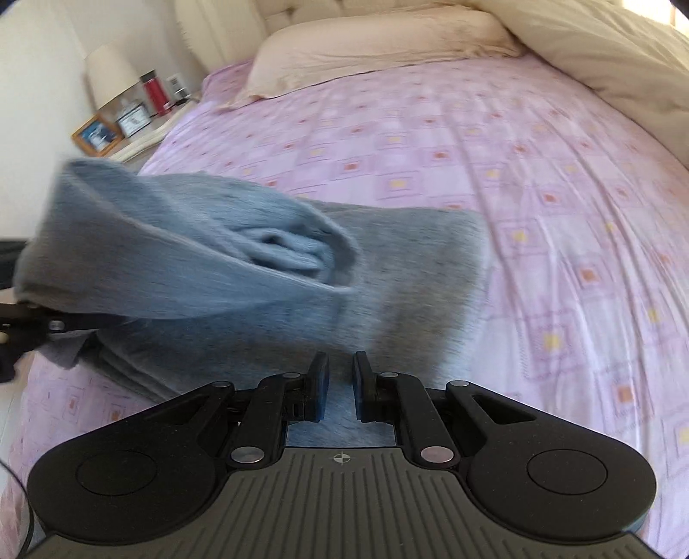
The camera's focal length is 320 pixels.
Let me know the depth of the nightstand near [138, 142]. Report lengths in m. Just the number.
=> 0.759
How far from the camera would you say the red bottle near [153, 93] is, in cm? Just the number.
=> 79.7
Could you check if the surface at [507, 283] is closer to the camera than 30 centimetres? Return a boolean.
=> true
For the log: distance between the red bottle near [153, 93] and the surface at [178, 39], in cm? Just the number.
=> 26.3
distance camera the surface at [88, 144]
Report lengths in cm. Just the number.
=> 83.1
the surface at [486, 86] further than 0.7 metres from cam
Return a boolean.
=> false
